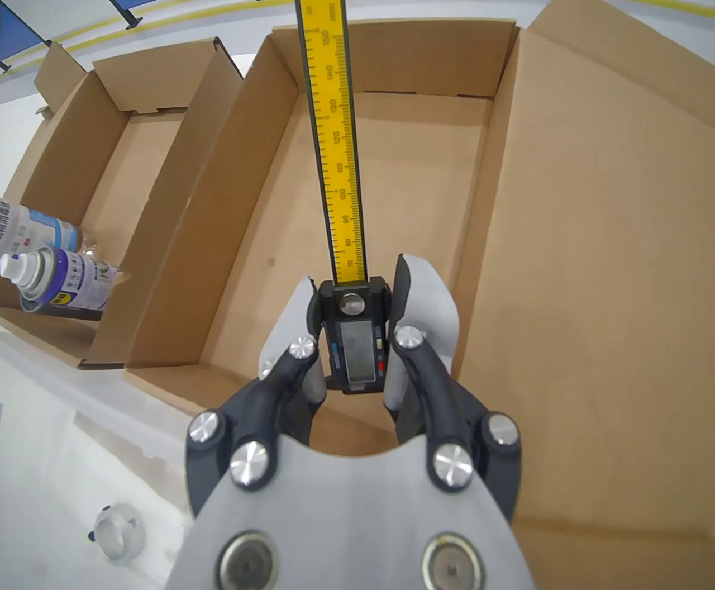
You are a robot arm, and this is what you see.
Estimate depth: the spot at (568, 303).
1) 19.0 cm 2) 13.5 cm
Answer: 2
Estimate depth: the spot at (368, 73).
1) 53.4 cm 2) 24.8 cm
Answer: 2
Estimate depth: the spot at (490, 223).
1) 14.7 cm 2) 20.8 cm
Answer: 1
